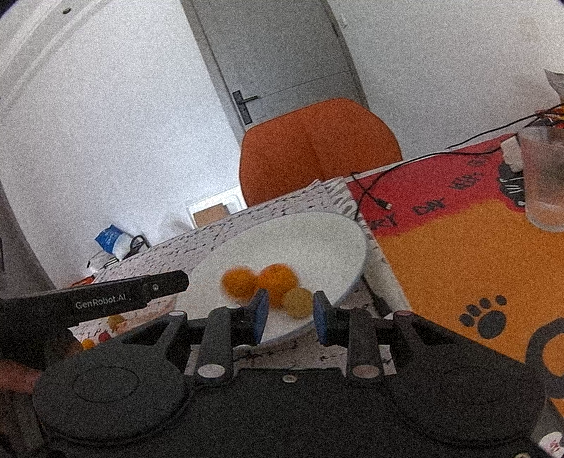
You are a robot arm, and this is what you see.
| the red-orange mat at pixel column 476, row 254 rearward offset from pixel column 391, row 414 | 17 cm. |
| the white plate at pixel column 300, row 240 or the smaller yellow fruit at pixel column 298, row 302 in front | The smaller yellow fruit. |
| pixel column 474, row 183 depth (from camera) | 32 cm. |
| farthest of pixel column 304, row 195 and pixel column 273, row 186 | Pixel column 273, row 186. |
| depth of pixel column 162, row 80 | 140 cm. |
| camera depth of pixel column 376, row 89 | 129 cm. |
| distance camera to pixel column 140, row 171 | 167 cm. |
